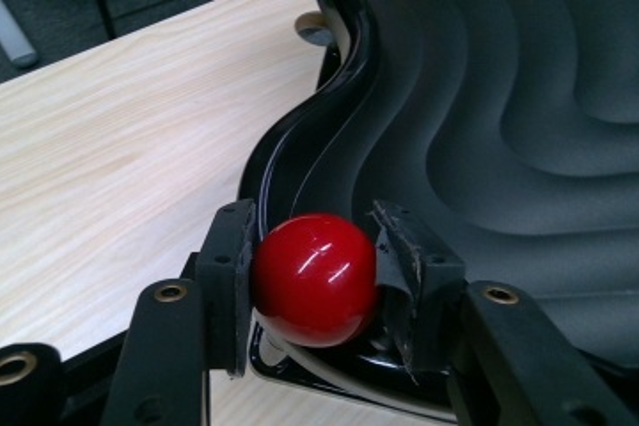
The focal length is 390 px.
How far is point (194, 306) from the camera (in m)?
0.067
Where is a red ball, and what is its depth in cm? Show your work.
Position in the image: (315, 277)
Edges: (315, 213), (315, 347)
Size in pixels = 347 - 213 = 134 px
Actual size ~ 3.2 cm
Distance from the camera = focal length * actual size / size in pixels = 390 * 3.2 / 134 = 9.3 cm
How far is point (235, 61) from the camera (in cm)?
32.2
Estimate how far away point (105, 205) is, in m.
0.249
